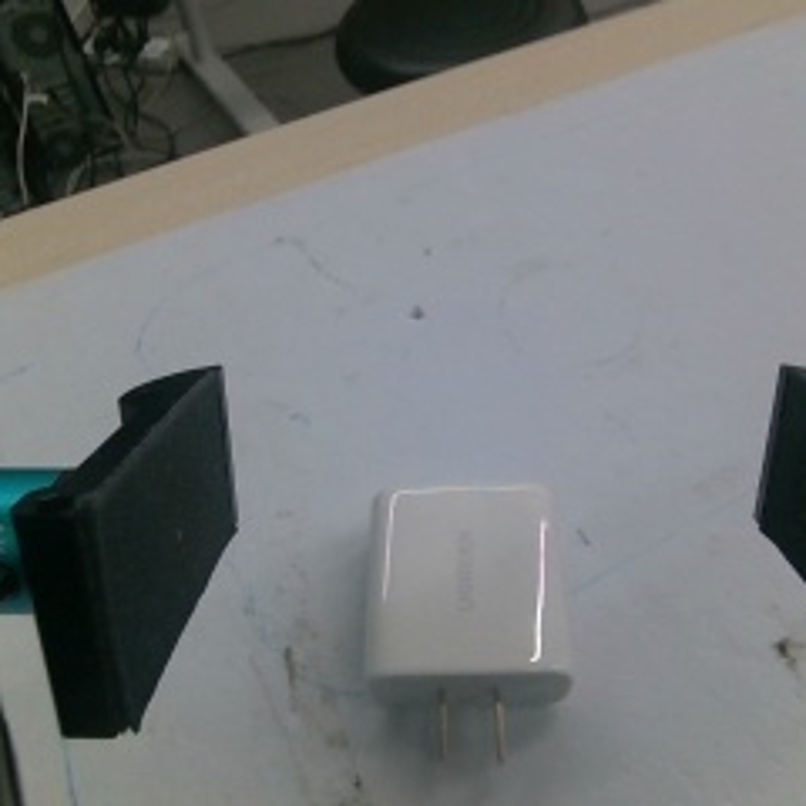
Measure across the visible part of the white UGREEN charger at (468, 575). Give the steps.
Actual size ≈ 5.2 cm
Opposite edges: (468, 488), (468, 703)
Size in pixels = 703 − 488 = 215 px
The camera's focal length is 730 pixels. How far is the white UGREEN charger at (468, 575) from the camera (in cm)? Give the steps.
Distance from the camera = focal length × actual size ÷ size in pixels = 730 × 5.2 ÷ 215 = 17.7 cm
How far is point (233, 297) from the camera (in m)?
0.272
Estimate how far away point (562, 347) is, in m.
0.250
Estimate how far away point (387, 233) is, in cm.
29.0
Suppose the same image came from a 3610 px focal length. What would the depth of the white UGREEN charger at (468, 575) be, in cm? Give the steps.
Distance from the camera = focal length × actual size ÷ size in pixels = 3610 × 5.2 ÷ 215 = 87.3 cm
